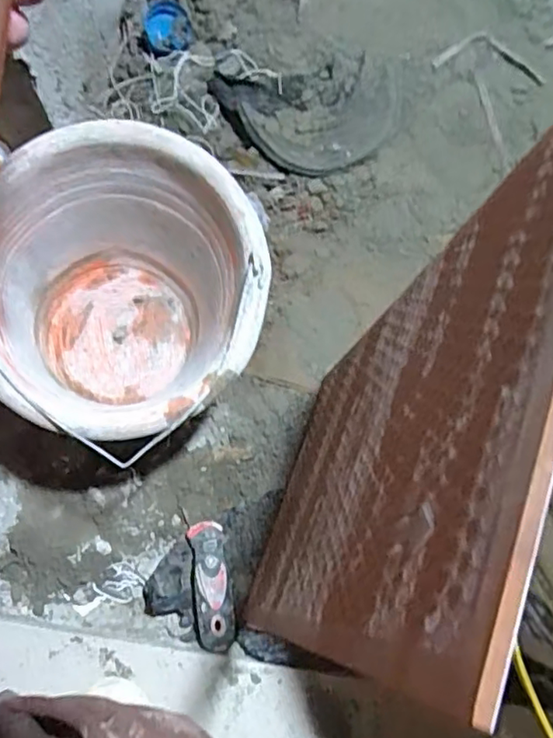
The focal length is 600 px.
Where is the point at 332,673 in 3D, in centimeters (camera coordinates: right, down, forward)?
(4.5, 25.8, 48.6)

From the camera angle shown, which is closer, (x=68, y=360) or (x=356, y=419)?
(x=356, y=419)

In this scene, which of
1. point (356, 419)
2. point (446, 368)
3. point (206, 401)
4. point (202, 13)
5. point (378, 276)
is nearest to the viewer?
point (446, 368)

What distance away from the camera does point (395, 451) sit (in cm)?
30.5

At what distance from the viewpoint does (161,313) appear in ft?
2.074

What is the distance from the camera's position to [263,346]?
63.9 centimetres

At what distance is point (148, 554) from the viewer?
0.558 metres

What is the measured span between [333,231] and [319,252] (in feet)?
0.106

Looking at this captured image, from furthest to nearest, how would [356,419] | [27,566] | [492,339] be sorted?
[27,566]
[356,419]
[492,339]

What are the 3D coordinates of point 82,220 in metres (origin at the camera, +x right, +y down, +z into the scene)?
(-0.187, -0.138, 0.568)

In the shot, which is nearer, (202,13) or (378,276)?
(378,276)

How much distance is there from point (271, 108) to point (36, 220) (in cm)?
34.2

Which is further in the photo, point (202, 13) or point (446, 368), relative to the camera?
point (202, 13)

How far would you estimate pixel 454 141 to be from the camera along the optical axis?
73.3 cm

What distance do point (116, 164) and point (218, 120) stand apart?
0.275 meters

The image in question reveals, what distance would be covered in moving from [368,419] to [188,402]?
0.466 ft

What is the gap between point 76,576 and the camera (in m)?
0.537

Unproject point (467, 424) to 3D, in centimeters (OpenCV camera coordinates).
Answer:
(7.2, 2.3, 24.0)

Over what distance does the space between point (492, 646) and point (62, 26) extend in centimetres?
66.8

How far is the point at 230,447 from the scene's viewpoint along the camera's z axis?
58.9cm

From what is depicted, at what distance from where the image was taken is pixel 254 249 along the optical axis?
0.494 meters

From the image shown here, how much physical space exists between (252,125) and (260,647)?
1.892 ft

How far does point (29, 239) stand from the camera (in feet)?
1.751
